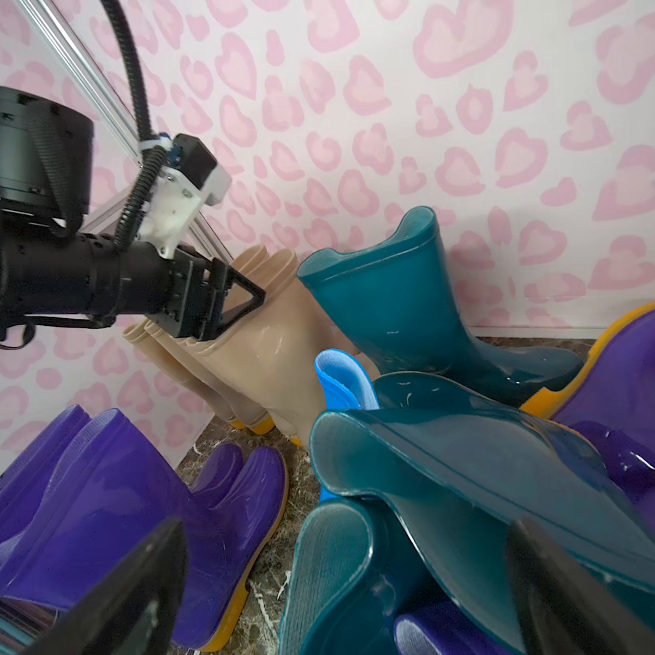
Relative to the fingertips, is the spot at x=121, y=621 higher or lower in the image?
lower
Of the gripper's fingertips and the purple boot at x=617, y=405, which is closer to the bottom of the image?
the gripper's fingertips
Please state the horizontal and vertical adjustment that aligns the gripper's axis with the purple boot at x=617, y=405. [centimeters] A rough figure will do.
26 cm to the right and 13 cm down
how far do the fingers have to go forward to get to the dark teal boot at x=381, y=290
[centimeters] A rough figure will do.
29 cm
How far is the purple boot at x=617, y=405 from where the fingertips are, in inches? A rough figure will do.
15 in
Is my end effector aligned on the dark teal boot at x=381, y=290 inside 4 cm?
no
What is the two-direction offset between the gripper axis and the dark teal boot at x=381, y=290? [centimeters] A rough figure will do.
4 cm to the right and 5 cm down
